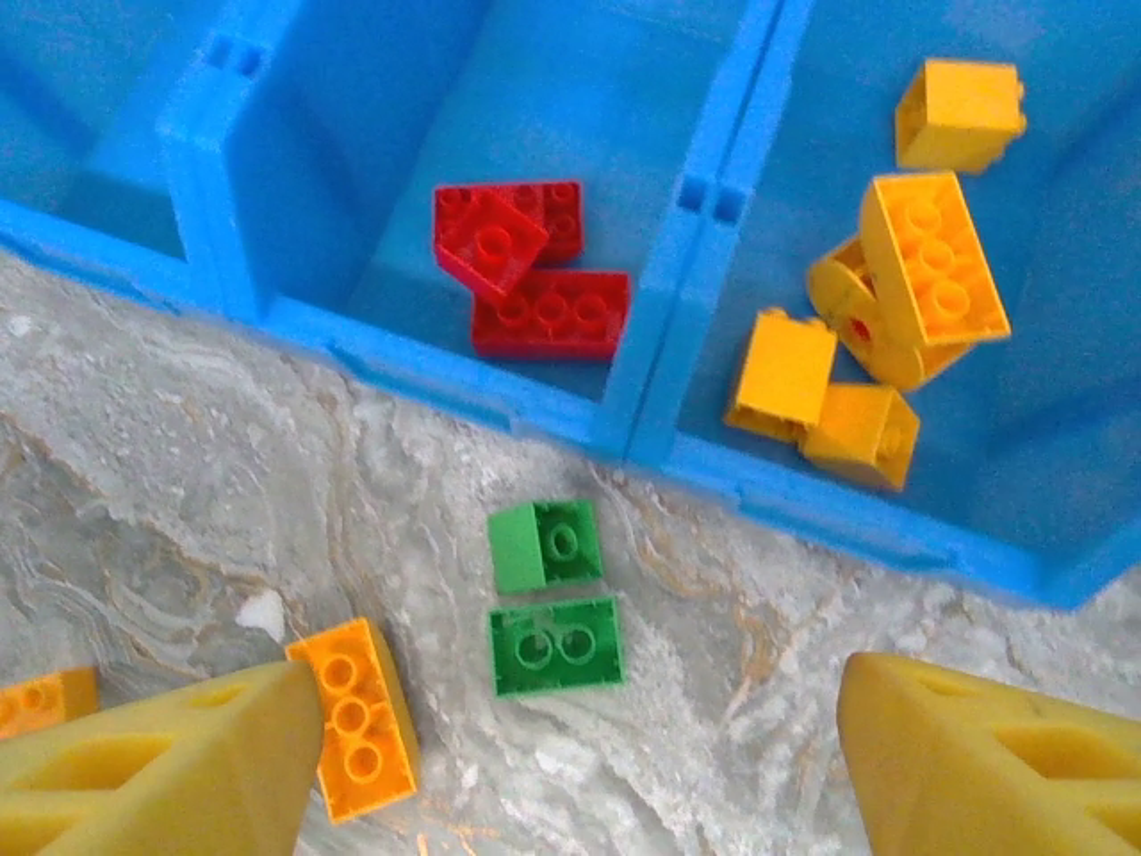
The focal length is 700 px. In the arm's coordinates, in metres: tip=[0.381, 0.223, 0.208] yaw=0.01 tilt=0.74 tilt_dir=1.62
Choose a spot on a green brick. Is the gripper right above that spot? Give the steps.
Green brick: pixel (548, 646)
Going straight down, the gripper lands at: (594, 661)
Offset right in the image ~ -0.017 m
Offset up in the image ~ 0.005 m
Image right, in the arm's axes = (cos(yaw), sin(yaw)) = (cos(0.01), sin(0.01)) = (1.000, 0.010)
Image up, in the arm's axes = (-sin(yaw), cos(yaw)) = (-0.010, 1.000)
Move = offset right * image right + offset up * image up = -0.017 * (1.000, 0.010) + 0.005 * (-0.010, 1.000) = (-0.017, 0.005) m
New position = tip + move = (0.381, 0.223) + (-0.017, 0.005) = (0.364, 0.228) m
Length of the move = sqrt((-0.017)**2 + 0.005**2) = 0.018 m
Lined up (within 0.02 m)? 0.018 < 0.02, so yes
